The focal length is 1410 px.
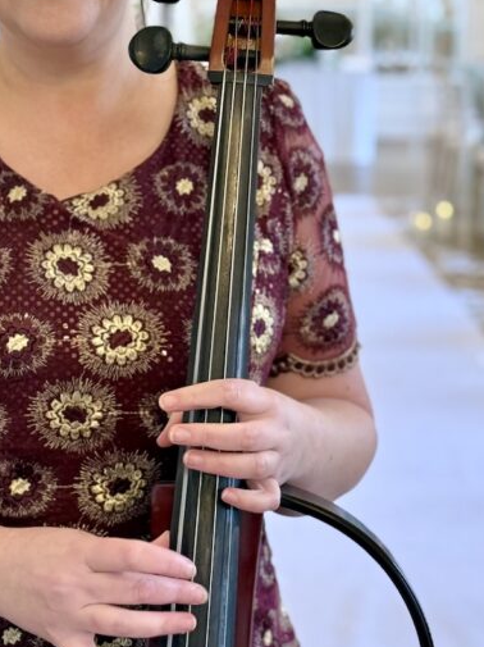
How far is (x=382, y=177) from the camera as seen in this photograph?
11.0 m

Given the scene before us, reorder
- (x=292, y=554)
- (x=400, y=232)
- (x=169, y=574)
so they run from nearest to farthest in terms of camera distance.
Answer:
1. (x=169, y=574)
2. (x=292, y=554)
3. (x=400, y=232)

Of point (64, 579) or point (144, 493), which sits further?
point (144, 493)

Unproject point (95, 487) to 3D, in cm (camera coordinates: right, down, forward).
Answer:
(-11, 13, 109)

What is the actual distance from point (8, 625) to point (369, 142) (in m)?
10.7

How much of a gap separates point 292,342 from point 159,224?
0.53ft

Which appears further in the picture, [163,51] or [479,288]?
[479,288]

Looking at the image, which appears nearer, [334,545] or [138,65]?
[138,65]

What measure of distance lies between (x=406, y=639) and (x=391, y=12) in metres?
11.8

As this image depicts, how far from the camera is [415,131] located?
44.8 ft

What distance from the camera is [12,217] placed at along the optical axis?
1.11 metres

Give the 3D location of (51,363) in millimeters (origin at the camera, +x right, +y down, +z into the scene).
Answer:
(-146, 30, 1081)

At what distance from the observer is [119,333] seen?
1.10m

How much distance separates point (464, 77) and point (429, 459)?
5.92 meters

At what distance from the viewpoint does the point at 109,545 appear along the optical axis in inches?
34.4

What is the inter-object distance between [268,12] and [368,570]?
2.60m

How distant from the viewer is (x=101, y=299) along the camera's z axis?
1.10 meters

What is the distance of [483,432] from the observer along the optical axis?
4.60 metres

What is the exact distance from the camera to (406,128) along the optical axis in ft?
47.2

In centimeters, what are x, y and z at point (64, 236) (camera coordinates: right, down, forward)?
(-14, -7, 110)

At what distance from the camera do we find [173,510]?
0.92 metres

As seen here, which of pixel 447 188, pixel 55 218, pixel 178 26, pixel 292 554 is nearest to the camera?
pixel 55 218

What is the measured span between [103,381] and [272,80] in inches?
10.5
